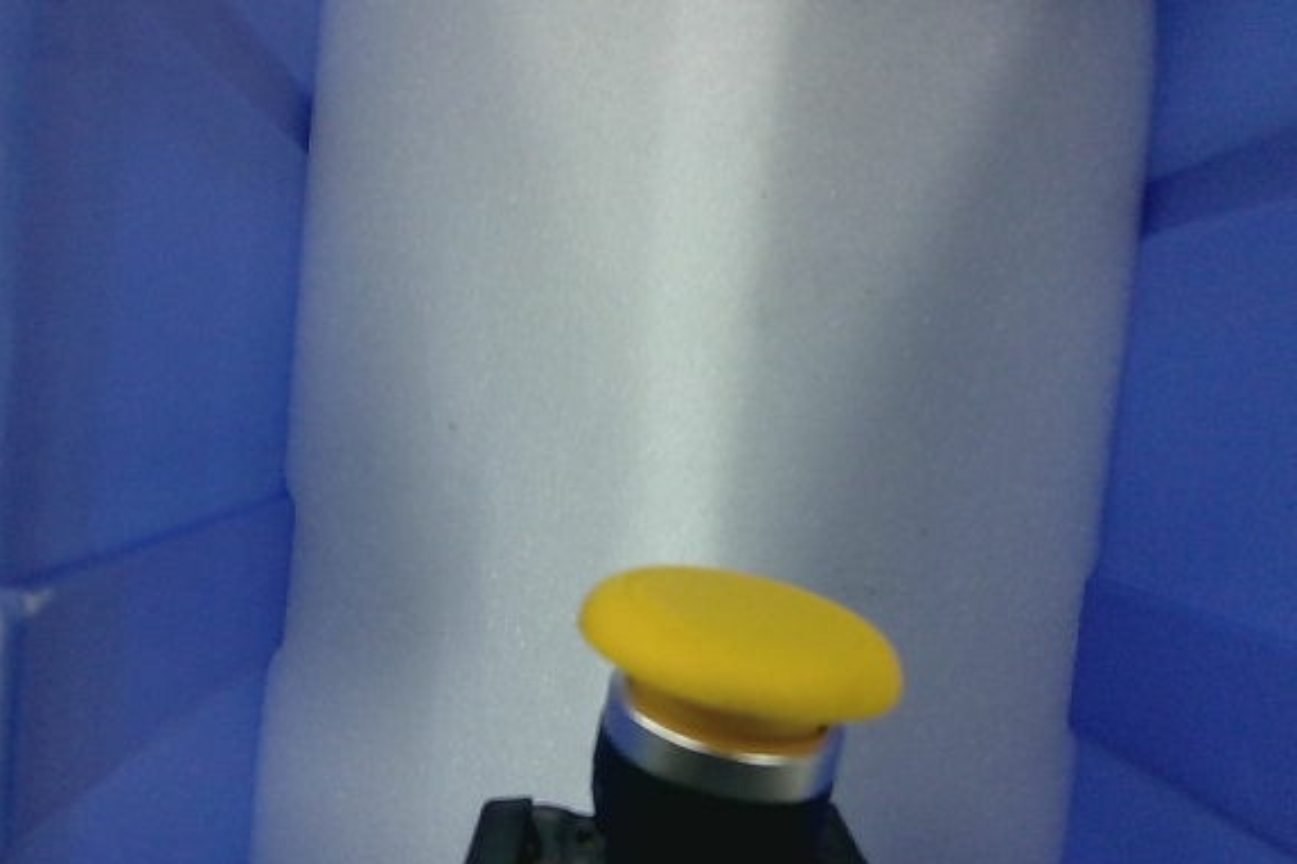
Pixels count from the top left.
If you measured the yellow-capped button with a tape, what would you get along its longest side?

~4.4 cm.

